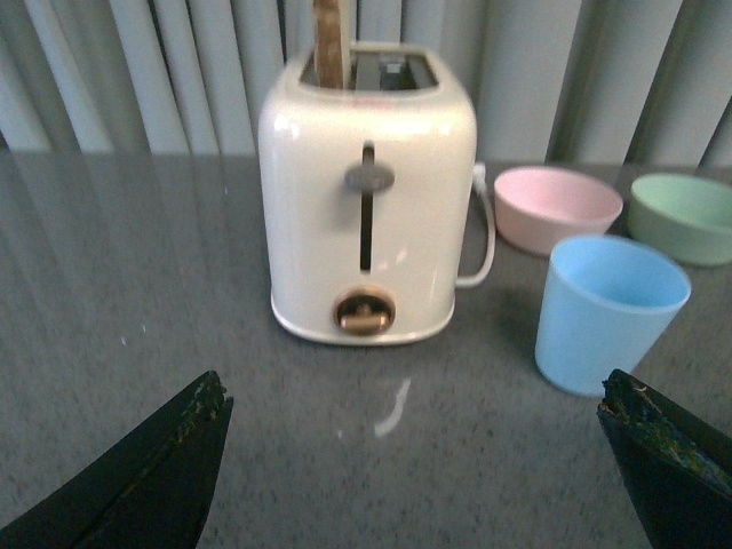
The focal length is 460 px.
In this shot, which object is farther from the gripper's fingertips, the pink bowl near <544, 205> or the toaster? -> The pink bowl.
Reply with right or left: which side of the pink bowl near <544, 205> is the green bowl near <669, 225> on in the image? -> Right.
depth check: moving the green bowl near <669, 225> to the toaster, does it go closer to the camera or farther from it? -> Closer.
